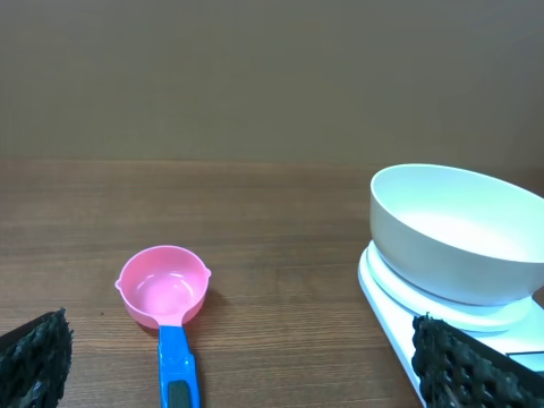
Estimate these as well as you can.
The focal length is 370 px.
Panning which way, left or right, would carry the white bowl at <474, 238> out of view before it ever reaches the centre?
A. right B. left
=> B
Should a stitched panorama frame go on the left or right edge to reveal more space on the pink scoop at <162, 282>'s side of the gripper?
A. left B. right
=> A
